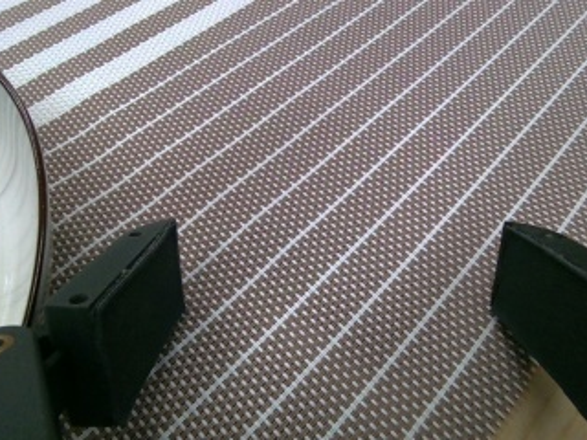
The depth at the point at <54, 114> is 13 centimeters.
Straight-line distance, the point at <283, 68> to the point at <466, 327>: 10 centimeters.
The nearer to the camera, of the point at <466, 327> and the point at <283, 68>, is the point at <466, 327>.
Judging by eye, the point at <158, 252> is 8 centimeters from the camera.
The actual distance between the point at <158, 252> and the point at <180, 21> is close to 12 centimeters.
